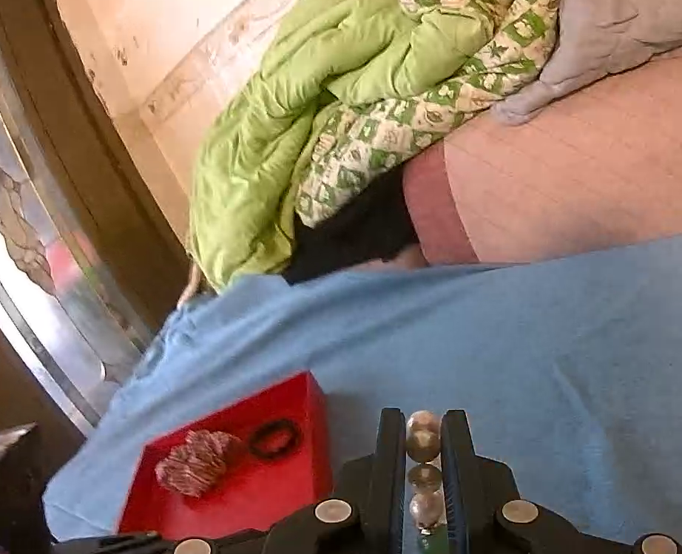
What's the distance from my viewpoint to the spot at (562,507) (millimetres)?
225 millimetres.
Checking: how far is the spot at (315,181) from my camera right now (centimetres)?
71.9 centimetres.
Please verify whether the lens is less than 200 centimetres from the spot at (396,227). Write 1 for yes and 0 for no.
1
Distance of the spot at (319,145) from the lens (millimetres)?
726 millimetres.
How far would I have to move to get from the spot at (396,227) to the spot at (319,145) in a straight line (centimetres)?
18.7 centimetres.
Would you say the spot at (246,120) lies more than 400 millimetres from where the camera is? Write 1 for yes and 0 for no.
1
